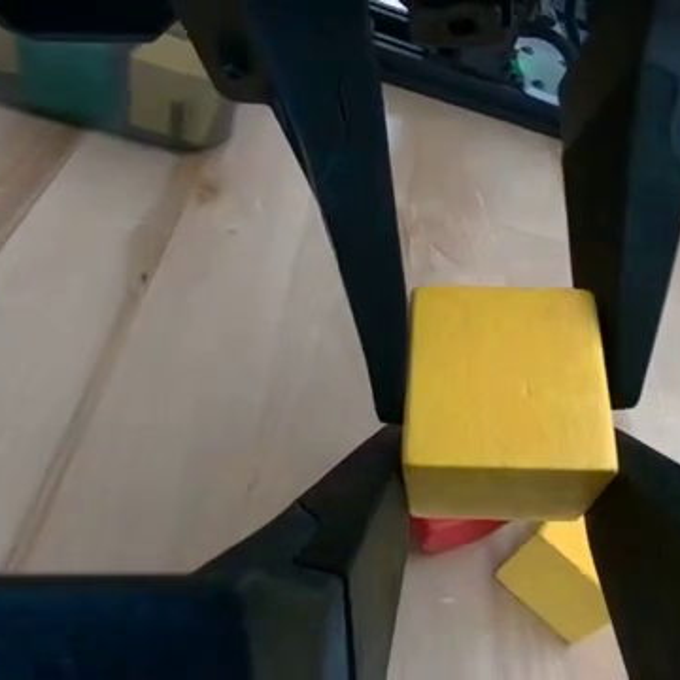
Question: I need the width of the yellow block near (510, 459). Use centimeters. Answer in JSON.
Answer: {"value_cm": 2.9}

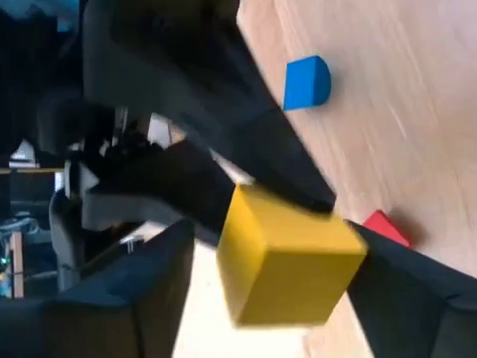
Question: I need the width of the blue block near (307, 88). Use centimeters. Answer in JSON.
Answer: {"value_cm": 3.3}

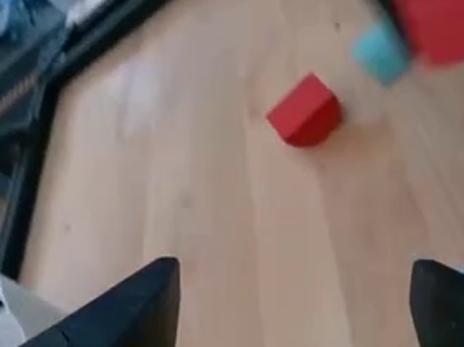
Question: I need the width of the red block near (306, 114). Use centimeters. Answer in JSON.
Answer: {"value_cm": 3.7}

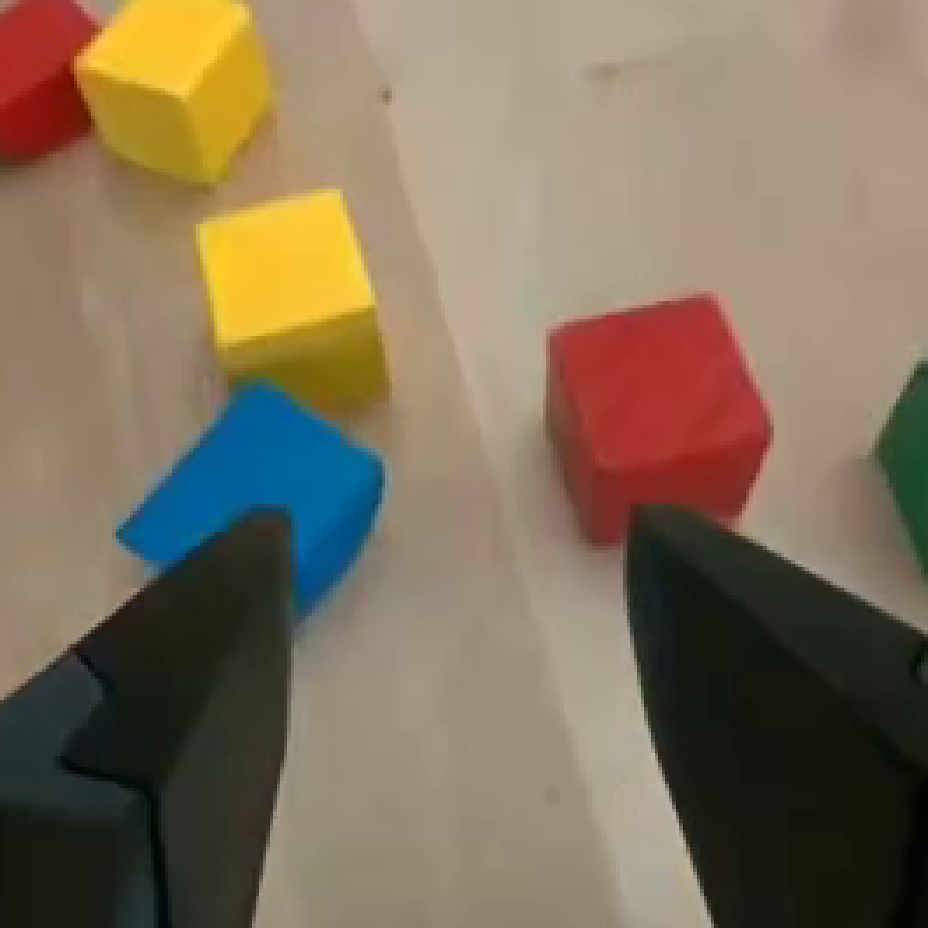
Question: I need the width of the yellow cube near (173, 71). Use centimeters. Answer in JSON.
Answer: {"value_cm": 3.8}

